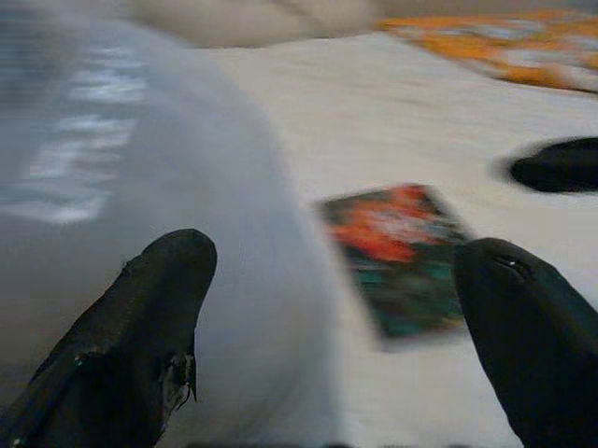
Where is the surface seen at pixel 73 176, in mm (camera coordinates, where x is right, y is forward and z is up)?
(-90, 151, 19)

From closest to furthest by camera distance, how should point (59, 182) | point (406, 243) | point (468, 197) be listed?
point (59, 182) → point (406, 243) → point (468, 197)

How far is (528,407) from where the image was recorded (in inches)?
2.81

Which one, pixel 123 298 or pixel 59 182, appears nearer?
pixel 123 298

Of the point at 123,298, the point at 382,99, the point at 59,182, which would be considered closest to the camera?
the point at 123,298

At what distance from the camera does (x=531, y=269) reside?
7.7 cm

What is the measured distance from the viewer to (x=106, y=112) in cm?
19.0

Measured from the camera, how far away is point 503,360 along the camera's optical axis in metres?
0.079

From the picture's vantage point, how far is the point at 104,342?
0.060 meters

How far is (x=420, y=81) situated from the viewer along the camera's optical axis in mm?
878

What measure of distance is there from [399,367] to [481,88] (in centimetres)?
74.9

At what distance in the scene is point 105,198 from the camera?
151 mm

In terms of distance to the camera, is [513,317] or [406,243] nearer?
[513,317]

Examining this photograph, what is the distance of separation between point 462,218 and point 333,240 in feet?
0.580

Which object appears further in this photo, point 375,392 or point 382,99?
point 382,99

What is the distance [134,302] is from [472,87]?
0.945 metres

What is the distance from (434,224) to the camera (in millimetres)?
447

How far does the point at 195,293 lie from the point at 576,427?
0.077 metres

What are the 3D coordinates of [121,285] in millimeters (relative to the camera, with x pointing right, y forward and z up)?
(-34, 72, -11)

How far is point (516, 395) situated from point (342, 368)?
257 millimetres

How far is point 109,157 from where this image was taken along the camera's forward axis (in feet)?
0.549

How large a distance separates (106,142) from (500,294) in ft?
0.555

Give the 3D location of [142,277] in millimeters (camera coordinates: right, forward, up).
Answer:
(-31, 74, -10)
